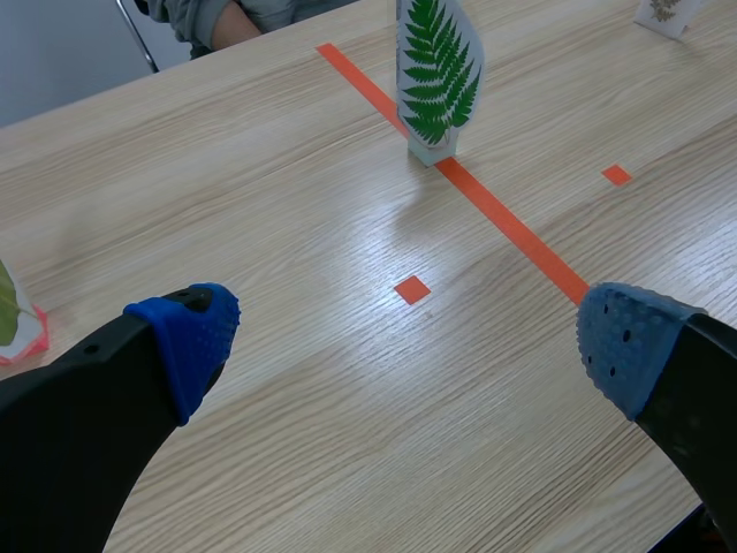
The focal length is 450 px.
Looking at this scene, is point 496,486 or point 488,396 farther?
point 488,396

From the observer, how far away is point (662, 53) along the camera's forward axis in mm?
480

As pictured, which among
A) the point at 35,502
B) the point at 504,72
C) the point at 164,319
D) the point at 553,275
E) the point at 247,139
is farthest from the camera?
the point at 504,72

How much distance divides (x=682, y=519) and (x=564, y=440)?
0.07 m

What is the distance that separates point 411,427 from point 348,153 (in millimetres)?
254

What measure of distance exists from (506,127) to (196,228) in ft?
0.98

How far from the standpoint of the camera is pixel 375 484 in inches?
10.76

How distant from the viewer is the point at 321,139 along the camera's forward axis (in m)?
0.43

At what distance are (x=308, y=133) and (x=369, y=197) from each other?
104mm

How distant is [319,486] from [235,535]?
5.5 cm

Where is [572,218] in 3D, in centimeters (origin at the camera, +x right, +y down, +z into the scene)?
(16.5, -5.6, 37.1)

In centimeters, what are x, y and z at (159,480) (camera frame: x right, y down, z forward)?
(-13.2, 12.1, 27.9)

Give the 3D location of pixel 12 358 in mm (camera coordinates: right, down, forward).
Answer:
(-239, 49, 297)

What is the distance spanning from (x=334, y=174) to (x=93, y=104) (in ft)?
0.93

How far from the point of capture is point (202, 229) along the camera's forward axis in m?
0.38

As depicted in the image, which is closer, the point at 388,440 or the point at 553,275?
the point at 388,440

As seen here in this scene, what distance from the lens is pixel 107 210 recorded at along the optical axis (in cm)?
39.5

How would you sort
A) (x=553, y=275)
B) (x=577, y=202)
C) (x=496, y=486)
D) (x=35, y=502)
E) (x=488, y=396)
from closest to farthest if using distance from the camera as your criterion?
(x=35, y=502) < (x=496, y=486) < (x=488, y=396) < (x=553, y=275) < (x=577, y=202)

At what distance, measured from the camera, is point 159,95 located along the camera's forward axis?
0.47 metres

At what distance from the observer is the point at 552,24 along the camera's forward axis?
51.5 cm

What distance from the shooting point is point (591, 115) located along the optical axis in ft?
1.42

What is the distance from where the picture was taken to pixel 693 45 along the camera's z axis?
0.48 m

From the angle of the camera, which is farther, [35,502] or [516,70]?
[516,70]
